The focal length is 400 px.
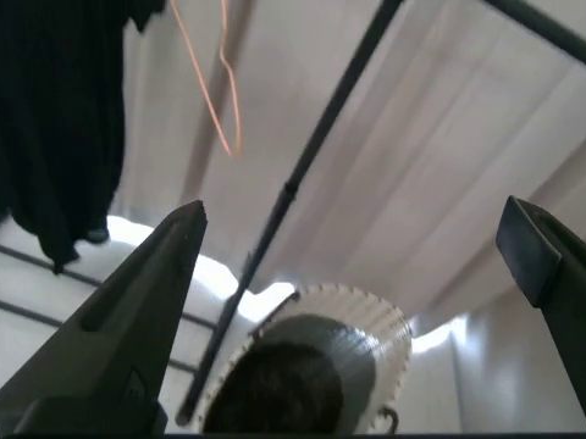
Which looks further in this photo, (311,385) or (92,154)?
(311,385)

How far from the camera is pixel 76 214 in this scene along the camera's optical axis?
2.695ft

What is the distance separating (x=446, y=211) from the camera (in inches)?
43.46

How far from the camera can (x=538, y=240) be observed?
156 millimetres

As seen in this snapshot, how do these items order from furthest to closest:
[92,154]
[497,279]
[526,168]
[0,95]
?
[497,279] > [526,168] > [92,154] > [0,95]

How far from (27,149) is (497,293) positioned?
53.95 inches

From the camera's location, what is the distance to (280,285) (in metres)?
1.381

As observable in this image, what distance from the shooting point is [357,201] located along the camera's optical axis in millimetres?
1158

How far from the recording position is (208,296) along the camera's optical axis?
1.277 m

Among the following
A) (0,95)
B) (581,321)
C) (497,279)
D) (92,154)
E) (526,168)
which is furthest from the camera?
(497,279)

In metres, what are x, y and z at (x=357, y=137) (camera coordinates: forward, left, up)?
(1.008, -0.166, 0.212)

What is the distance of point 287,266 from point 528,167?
821 millimetres

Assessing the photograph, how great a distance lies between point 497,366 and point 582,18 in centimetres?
102.3

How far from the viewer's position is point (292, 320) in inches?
40.11

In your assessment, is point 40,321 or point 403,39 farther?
point 40,321

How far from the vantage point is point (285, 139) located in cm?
108.8

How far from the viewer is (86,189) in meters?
0.807

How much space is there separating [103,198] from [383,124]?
654mm

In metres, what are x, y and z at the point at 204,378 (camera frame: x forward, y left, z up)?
(1.121, 0.242, -0.441)

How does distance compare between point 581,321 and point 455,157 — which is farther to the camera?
point 455,157

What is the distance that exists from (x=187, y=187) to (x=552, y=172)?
1.051 m

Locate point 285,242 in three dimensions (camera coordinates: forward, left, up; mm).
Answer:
(1348, 22, -75)

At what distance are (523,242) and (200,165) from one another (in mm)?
1145
